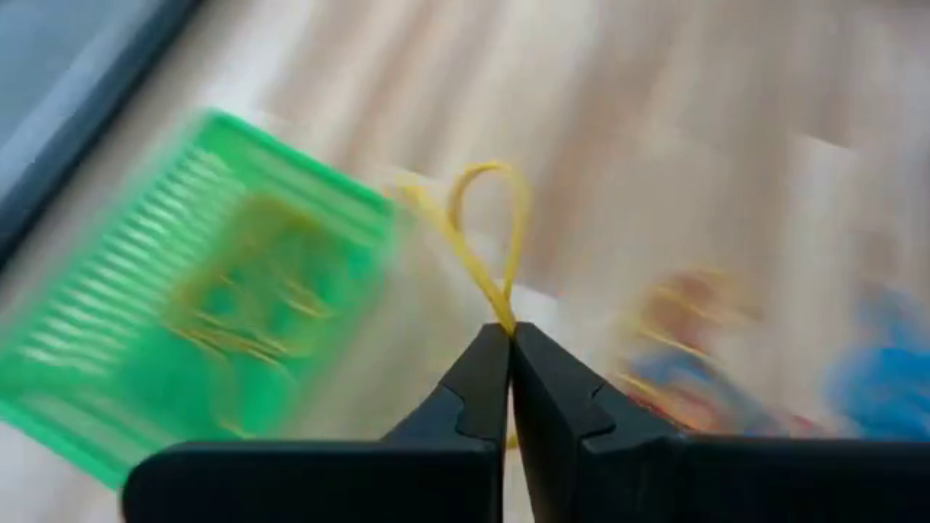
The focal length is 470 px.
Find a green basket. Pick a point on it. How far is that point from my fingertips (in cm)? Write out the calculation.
Where the fingertips would meet: at (511, 347), depth ≈ 11.0 cm
Green basket: at (202, 334), depth ≈ 23.8 cm
Forward = object depth - fingertip depth = 23.8 - 11.0 = 12.8 cm
Right of the fingertips ≈ -14.5 cm
Down from the fingertips ≈ 1.6 cm
Total distance = √(forward² + right² + down²) = √(12.8² + (-14.5)² + 1.6²) = 19.4 cm
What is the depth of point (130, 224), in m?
0.206
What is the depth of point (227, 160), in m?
0.239
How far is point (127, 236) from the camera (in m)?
0.208
